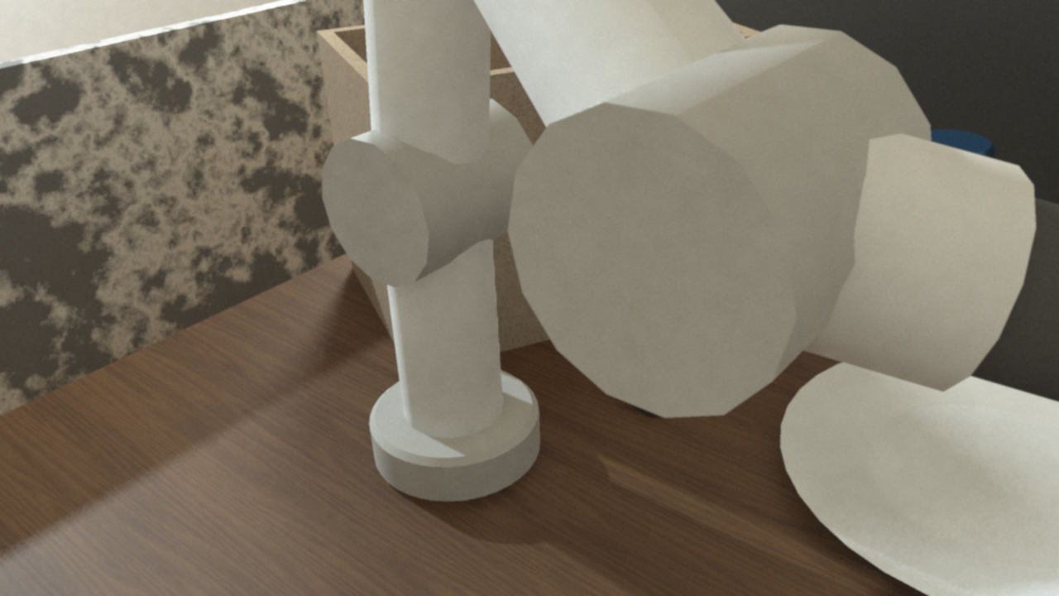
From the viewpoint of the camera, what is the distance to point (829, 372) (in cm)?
64.9

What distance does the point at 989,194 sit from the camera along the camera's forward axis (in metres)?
0.227

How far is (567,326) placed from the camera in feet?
0.825

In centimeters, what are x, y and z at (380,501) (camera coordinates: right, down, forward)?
(-9.3, 12.8, 57.0)

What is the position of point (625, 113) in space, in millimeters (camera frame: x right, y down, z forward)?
(22, -43, 210)

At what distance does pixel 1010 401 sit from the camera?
2.049 feet

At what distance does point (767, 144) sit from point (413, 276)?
1.008 ft

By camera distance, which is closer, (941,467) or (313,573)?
(313,573)

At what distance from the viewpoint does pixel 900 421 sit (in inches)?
24.16

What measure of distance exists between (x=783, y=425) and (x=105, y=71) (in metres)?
0.656

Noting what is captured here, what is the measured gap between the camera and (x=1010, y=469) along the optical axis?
0.567m

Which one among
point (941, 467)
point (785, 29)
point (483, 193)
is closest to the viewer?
point (785, 29)

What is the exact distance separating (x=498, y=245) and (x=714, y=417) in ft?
0.654

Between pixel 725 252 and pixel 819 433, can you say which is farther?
pixel 819 433

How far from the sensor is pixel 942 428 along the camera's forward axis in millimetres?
606

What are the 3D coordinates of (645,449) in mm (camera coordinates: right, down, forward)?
(78, 101, 604)

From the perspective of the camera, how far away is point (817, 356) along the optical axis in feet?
2.278

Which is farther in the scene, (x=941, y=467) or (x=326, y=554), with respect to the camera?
(x=941, y=467)

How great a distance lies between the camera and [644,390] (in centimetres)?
24.2

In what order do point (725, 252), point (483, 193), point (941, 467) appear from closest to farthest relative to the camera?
point (725, 252)
point (483, 193)
point (941, 467)

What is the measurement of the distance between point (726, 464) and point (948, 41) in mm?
706

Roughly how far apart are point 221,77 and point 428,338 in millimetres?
508

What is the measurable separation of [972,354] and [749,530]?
13.02 inches
